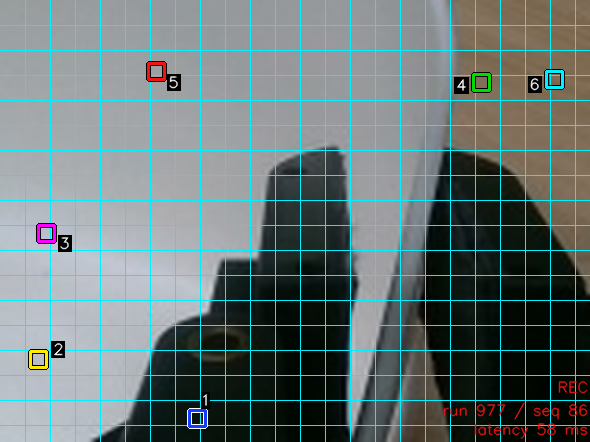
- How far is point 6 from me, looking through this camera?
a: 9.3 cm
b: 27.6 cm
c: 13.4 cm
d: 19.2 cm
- b: 27.6 cm
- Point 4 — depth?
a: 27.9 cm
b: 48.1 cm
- a: 27.9 cm
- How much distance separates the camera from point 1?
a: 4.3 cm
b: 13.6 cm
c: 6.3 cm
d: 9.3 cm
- c: 6.3 cm
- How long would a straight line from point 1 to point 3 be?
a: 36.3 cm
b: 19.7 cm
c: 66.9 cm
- b: 19.7 cm
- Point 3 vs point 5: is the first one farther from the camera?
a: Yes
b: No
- a: Yes
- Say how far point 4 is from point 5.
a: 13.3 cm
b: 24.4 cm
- a: 13.3 cm
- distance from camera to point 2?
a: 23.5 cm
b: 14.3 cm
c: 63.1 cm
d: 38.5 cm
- a: 23.5 cm
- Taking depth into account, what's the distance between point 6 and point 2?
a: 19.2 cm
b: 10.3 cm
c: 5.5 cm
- a: 19.2 cm
